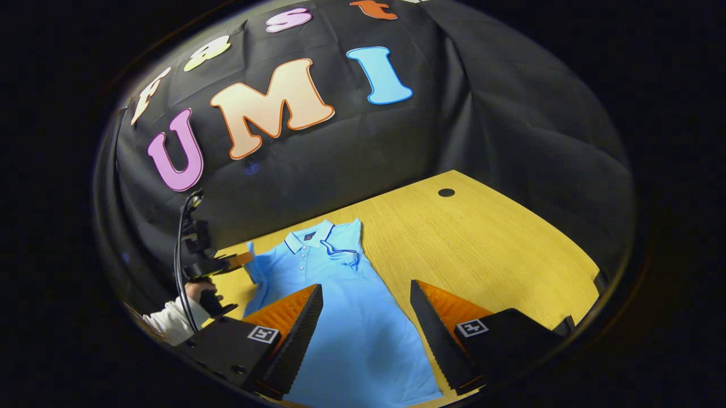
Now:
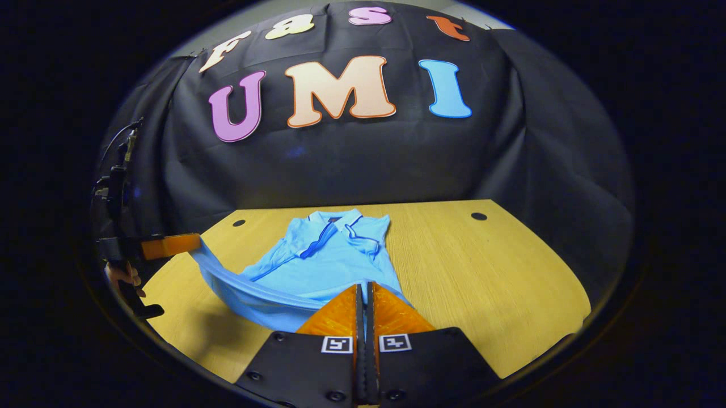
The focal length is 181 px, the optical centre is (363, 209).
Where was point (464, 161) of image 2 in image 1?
[417, 142]
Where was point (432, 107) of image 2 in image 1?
[371, 97]
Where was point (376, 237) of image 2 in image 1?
[352, 246]
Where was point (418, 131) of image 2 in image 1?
[363, 125]
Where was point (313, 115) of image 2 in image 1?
[253, 141]
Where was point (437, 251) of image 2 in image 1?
[415, 244]
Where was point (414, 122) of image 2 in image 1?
[356, 117]
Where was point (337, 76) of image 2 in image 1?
[264, 92]
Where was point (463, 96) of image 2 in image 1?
[400, 77]
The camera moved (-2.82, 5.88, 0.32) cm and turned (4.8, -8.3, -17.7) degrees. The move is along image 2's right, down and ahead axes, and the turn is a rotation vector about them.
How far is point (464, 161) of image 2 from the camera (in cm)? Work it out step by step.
Same point in image 1: (417, 142)
Lens distortion: too large to triangulate
Depth ~ 57.9 cm
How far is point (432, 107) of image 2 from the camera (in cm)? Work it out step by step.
Same point in image 1: (371, 97)
Lens distortion: too large to triangulate
Depth ~ 49.6 cm
